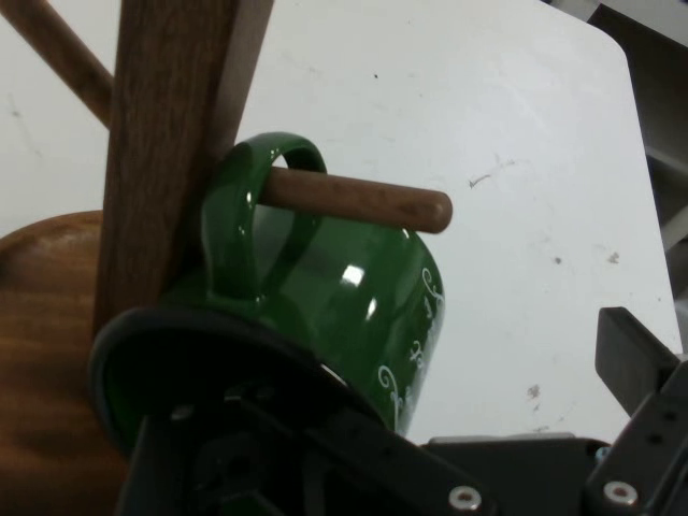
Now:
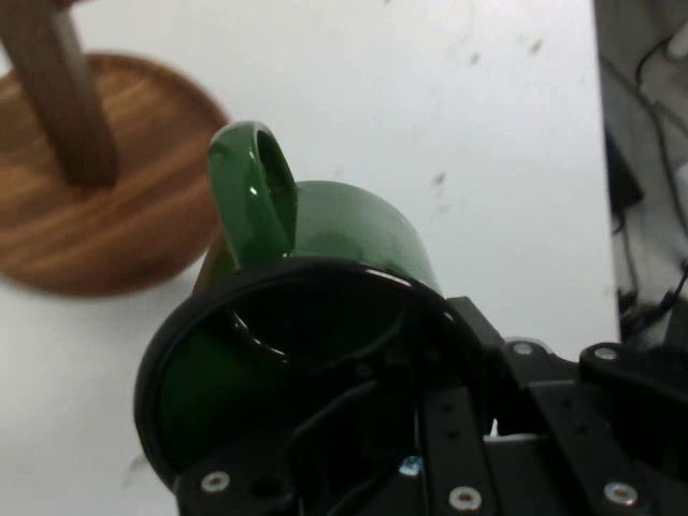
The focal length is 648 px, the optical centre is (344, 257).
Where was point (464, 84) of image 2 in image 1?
[548, 290]
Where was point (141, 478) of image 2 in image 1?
out of view
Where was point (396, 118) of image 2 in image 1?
[482, 317]
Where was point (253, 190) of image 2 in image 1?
moved
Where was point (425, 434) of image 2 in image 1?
on the gripper
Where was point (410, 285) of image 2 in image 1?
moved
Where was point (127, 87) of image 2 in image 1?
hidden
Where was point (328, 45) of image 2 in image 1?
hidden
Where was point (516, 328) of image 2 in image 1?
out of view
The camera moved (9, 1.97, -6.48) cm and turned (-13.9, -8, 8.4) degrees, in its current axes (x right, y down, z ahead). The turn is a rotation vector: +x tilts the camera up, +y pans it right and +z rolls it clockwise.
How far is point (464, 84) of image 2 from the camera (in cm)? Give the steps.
Match in image 1: (548, 290)
Lens distortion: small
Without the rotation = (548, 290) rotated by (13.9, 8, -8.4) degrees = (650, 89)
Shift in x = 650 - 464 = 186 px
Pixels from centre = 650 - 344 = 306 px
Depth = (focal length * move right - pixels from centre * move ahead) / shift = (648 * 9 - 306 * (-6.48)) / 186 = (5832 - (-1982.88)) / 186 = 7814.88 / 186 = 42.0 cm
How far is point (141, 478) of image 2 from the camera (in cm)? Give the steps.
Match in image 1: out of view, so can't triangulate
Depth ~ 29.1 cm
